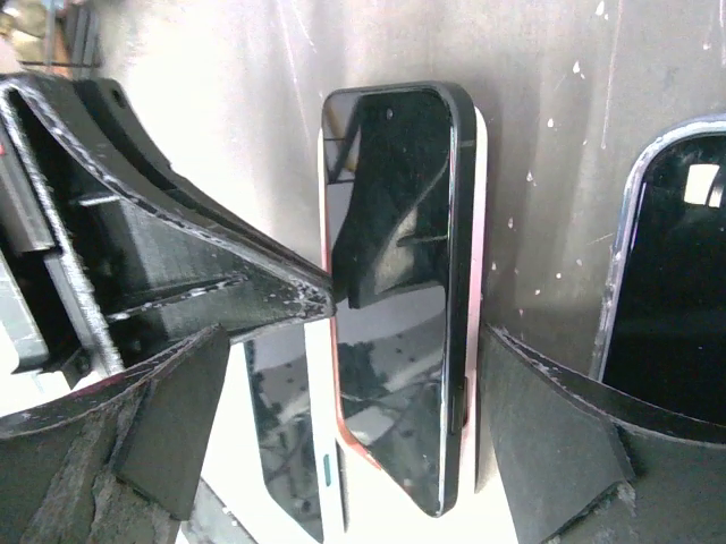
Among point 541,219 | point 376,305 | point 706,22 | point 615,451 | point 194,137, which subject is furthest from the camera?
point 194,137

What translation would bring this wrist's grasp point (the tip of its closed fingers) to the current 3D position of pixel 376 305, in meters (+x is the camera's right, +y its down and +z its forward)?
(0.008, -0.009, 0.012)

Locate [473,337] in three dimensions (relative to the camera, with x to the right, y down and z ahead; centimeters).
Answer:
(3.4, 1.9, 13.7)

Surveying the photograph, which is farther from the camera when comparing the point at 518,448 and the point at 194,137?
the point at 194,137

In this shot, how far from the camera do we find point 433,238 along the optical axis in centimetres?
13.1

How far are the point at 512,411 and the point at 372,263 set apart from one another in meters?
0.07

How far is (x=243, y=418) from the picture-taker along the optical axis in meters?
0.32

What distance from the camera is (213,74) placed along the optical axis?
0.25m

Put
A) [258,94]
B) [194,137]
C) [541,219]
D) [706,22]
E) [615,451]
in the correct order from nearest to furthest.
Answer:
1. [615,451]
2. [706,22]
3. [541,219]
4. [258,94]
5. [194,137]

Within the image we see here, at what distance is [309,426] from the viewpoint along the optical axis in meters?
0.23

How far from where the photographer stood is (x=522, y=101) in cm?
12.6

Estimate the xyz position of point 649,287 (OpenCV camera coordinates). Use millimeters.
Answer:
(66, 3, 101)

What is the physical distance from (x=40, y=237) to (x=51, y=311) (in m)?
0.02

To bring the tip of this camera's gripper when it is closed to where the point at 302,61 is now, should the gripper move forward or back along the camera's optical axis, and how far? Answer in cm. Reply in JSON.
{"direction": "forward", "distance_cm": 4.4}

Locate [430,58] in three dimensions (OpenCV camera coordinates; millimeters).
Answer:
(22, -72, 146)

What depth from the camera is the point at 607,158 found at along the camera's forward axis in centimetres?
11.3

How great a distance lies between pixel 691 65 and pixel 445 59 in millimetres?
68

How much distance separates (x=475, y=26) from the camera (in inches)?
5.18

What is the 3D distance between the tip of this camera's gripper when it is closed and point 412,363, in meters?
0.02

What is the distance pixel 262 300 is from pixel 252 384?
12.7 centimetres

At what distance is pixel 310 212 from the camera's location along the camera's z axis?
210 millimetres

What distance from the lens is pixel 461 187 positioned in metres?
0.12

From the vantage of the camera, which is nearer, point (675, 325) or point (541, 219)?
point (675, 325)

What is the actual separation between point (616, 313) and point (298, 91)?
0.16 m

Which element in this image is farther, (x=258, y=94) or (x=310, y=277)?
(x=258, y=94)

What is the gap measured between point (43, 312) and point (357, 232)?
0.10 m

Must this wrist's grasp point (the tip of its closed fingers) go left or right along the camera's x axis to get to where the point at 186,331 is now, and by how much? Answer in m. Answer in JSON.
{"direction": "left", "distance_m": 0.059}
